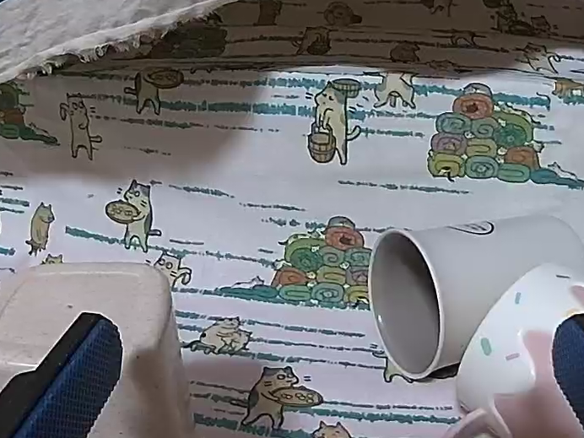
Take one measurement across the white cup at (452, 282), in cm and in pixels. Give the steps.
True size ≈ 13.1 cm
Edges: (374, 317), (573, 229)
Apparent size = √((573 − 374)² + (317 − 229)²) = 218 px
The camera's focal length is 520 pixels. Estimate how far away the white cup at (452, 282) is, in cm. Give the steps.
Depth = focal length × true size ÷ apparent size = 520 × 13.1 ÷ 218 = 31.2 cm
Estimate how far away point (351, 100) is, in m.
0.33
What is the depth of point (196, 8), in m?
0.26
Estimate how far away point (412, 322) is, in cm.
30.4
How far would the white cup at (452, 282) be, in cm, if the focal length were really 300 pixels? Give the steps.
Depth = focal length × true size ÷ apparent size = 300 × 13.1 ÷ 218 = 18.0 cm
